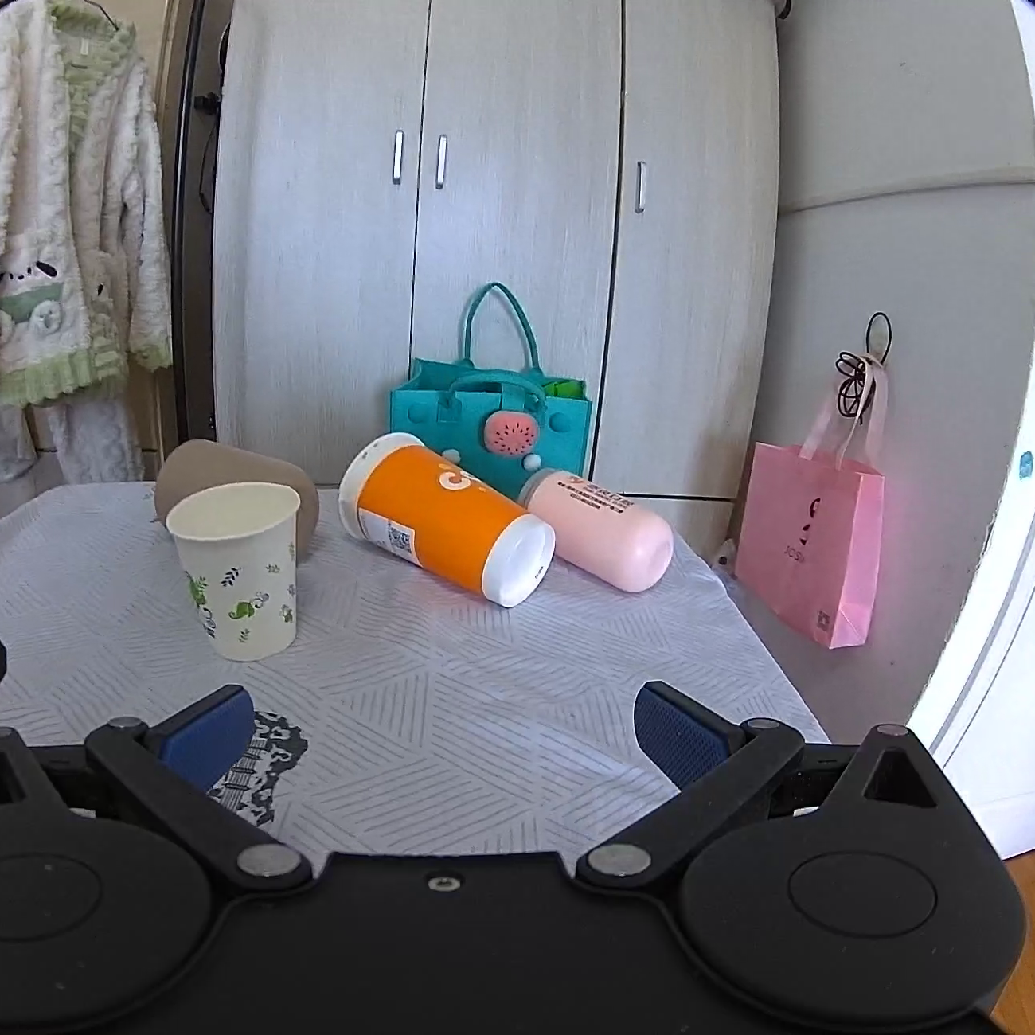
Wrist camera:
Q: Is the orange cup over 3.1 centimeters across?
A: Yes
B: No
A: A
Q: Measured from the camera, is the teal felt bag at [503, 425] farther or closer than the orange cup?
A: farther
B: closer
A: A
